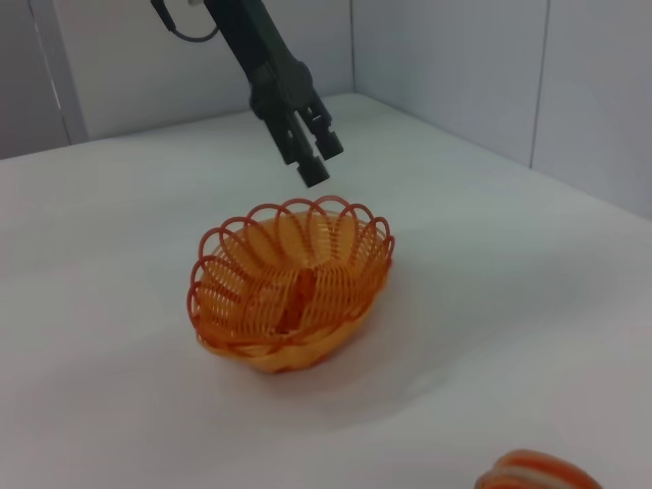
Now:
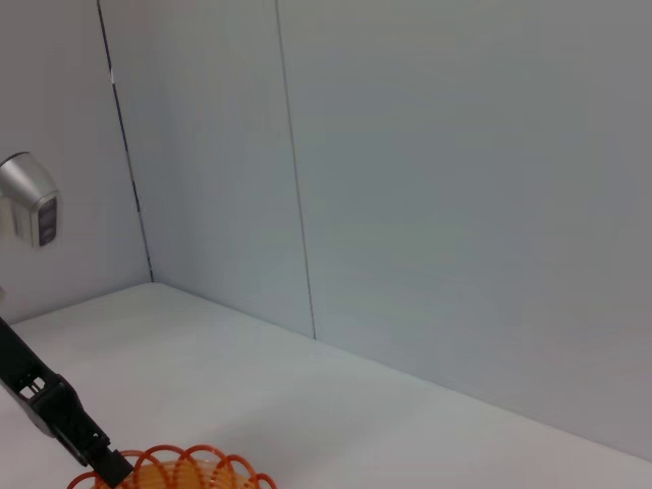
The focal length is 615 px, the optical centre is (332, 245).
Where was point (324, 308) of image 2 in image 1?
[547, 133]
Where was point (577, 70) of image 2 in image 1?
out of view
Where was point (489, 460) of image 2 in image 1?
out of view
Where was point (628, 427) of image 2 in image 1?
out of view
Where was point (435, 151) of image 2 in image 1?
out of view
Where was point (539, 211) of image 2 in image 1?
out of view
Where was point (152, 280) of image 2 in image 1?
[354, 90]
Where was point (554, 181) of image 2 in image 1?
out of view
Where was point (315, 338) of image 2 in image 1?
[530, 167]
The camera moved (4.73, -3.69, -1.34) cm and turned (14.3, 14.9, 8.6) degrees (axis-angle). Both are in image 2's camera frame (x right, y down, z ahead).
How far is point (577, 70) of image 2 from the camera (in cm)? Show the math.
In image 1: out of view, so can't triangulate
Estimated depth ~ 40.1 cm
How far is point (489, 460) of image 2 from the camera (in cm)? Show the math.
In image 1: out of view, so can't triangulate
Estimated depth ~ 45.1 cm
